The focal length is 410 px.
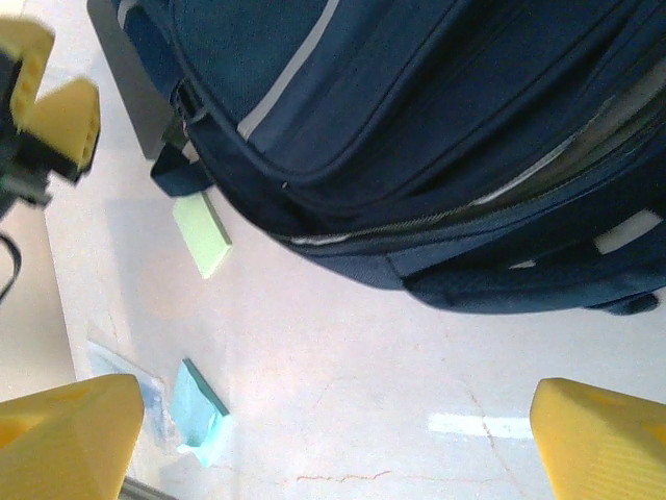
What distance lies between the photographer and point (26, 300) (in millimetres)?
677

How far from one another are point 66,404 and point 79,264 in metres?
0.60

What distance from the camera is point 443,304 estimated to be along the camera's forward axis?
17.0cm

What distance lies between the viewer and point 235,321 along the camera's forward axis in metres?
0.34

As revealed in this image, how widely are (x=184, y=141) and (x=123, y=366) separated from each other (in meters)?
0.32

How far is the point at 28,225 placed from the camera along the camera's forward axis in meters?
0.70

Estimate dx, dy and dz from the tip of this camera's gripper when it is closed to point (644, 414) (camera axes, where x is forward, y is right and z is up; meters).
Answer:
(-0.021, 0.055, 0.004)

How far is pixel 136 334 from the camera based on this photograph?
1.568 ft

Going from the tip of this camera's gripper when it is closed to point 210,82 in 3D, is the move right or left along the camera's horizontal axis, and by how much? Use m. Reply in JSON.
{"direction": "left", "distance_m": 0.067}

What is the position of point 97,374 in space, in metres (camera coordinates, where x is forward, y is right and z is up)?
(0.580, -0.335, -0.178)

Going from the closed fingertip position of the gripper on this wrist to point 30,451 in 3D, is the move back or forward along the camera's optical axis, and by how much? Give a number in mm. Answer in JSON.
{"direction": "back", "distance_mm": 32}

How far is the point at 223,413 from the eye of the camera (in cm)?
36.6

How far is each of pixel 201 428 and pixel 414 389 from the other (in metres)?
0.25

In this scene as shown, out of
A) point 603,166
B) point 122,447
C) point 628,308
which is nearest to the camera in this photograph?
point 122,447

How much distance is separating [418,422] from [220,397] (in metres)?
0.21

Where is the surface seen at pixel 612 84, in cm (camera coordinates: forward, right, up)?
(11.2, 7.8, 4.6)

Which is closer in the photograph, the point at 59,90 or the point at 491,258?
the point at 491,258

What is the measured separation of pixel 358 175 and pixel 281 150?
0.139 ft

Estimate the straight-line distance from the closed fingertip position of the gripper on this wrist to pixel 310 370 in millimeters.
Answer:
203

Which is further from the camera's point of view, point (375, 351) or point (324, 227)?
point (375, 351)

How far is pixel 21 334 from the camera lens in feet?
2.17

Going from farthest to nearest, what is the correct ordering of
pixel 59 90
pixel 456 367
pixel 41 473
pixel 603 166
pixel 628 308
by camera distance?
pixel 59 90 → pixel 456 367 → pixel 628 308 → pixel 603 166 → pixel 41 473

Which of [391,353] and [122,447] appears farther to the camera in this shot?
[391,353]

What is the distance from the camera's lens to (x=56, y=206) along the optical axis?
2.049 feet

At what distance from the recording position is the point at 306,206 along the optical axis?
8.16 inches

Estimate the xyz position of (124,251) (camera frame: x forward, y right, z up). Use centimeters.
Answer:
(47.6, -24.2, -0.2)

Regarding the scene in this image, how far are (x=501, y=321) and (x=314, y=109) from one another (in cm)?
13.2
